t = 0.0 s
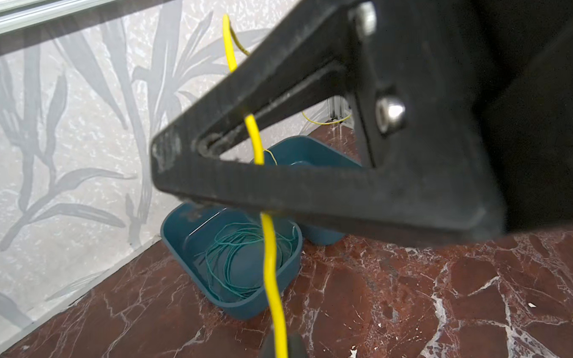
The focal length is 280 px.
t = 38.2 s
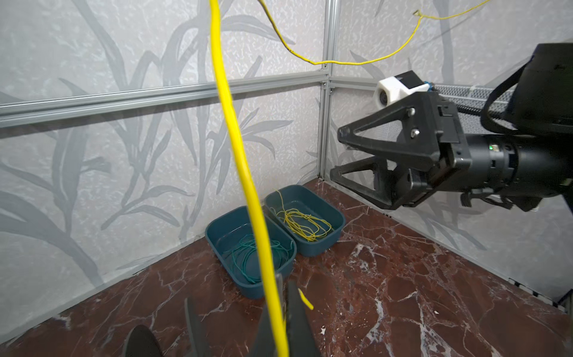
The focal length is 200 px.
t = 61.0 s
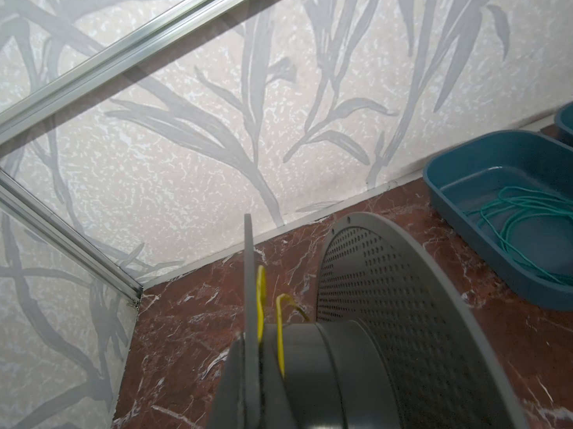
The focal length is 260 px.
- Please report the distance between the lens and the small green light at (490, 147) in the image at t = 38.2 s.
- Approx. 183 millimetres.
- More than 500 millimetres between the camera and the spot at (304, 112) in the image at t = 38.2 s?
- Yes.
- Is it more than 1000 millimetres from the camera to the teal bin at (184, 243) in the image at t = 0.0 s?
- No.
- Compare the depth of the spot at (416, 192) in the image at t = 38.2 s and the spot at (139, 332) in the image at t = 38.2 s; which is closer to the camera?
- The spot at (416, 192) in the image at t = 38.2 s.
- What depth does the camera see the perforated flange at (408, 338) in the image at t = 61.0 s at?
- Approx. 111 millimetres.
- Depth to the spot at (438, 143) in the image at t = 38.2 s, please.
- Approx. 167 millimetres.
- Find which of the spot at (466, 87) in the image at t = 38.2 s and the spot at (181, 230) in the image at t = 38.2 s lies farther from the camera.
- The spot at (181, 230) in the image at t = 38.2 s.
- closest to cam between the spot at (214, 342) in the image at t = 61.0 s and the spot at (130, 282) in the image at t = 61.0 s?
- The spot at (214, 342) in the image at t = 61.0 s.
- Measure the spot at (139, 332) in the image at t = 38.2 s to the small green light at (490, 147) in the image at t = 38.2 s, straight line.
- Approx. 441 millimetres.
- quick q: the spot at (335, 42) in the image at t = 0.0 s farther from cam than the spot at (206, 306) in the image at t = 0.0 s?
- No.
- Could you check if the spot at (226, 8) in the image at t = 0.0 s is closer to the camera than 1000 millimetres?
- Yes.
